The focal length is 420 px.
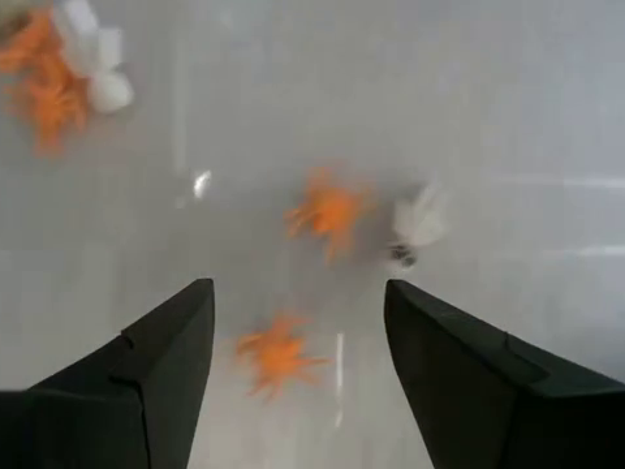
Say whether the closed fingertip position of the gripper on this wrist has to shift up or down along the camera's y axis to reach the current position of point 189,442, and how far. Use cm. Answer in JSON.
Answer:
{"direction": "down", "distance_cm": 2.3}

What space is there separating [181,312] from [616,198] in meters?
0.171

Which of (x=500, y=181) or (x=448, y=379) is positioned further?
(x=500, y=181)

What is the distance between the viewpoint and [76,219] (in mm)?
142

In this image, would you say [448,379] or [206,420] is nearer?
[448,379]

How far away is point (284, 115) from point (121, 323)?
0.095 meters

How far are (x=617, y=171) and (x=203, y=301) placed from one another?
0.167 meters

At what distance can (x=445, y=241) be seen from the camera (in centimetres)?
16.3

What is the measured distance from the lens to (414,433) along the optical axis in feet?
0.537

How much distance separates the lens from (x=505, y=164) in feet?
0.543

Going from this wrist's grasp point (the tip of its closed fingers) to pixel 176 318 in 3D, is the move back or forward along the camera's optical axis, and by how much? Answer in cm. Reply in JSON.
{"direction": "back", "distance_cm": 3.1}

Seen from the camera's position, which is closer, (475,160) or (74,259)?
(74,259)

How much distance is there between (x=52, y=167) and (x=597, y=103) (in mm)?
203

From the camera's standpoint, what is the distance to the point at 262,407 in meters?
0.154

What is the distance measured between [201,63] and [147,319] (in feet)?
0.341

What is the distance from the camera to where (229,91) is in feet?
0.488

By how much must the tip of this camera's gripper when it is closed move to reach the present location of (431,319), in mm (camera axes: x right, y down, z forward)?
(24, -1, -24)

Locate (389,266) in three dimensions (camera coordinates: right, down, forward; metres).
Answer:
(0.026, 0.011, 0.150)

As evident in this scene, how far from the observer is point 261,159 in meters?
0.151

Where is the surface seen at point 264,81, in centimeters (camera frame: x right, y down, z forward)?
(-1.7, -5.5, 15.0)

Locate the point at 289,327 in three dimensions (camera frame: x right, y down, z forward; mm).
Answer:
(-9, 34, 155)

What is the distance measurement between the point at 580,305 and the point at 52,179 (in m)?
0.202

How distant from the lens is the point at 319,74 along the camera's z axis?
15.3 cm

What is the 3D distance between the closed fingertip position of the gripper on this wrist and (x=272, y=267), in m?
0.046

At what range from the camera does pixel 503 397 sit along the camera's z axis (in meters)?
0.067

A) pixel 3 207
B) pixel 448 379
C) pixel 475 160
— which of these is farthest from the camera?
pixel 475 160

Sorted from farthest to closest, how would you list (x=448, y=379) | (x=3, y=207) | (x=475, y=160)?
1. (x=475, y=160)
2. (x=3, y=207)
3. (x=448, y=379)
